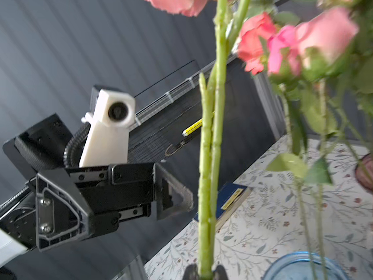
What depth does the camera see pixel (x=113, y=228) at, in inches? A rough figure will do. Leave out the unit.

10

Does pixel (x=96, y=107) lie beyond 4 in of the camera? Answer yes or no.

Yes

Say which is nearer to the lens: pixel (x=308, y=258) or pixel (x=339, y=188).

pixel (x=308, y=258)

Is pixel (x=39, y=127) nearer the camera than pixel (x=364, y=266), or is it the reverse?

pixel (x=39, y=127)

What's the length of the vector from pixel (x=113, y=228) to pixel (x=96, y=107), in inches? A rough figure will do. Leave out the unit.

5

